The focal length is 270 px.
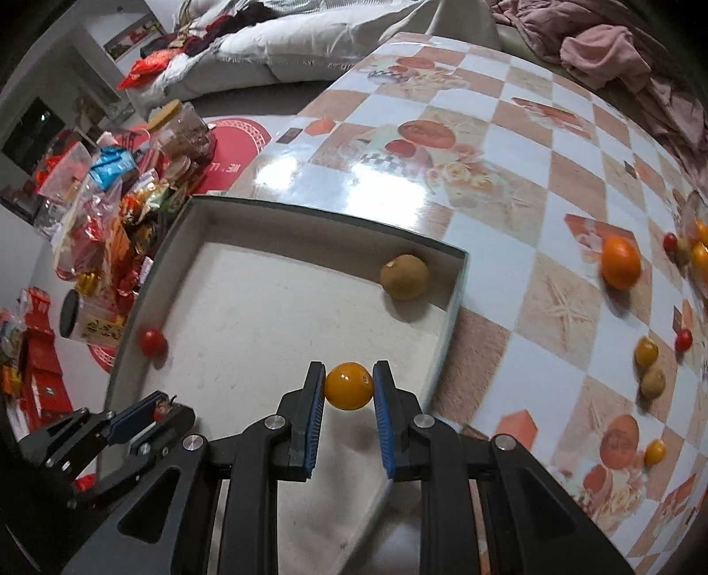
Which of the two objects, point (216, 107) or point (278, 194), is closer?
point (278, 194)

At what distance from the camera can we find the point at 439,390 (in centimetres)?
14.3

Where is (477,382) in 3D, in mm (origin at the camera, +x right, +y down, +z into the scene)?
(74, 46, 139)

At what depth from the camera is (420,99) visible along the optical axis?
218 millimetres

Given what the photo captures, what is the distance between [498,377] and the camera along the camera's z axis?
0.137m

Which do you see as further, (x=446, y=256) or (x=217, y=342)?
(x=217, y=342)

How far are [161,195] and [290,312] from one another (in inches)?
18.28

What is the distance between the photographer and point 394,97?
0.739 ft

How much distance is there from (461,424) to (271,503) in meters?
0.122

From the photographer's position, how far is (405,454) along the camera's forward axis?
0.207ft

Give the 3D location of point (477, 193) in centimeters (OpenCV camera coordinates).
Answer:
(9.6, -8.0, 17.4)

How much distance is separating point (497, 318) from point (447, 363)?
0.042 meters

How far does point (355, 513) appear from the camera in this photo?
12.4 centimetres

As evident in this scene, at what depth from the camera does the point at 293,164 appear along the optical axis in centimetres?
21.7

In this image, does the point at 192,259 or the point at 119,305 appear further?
the point at 119,305

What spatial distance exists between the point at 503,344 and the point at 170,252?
0.808 feet

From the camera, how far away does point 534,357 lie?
13.5cm
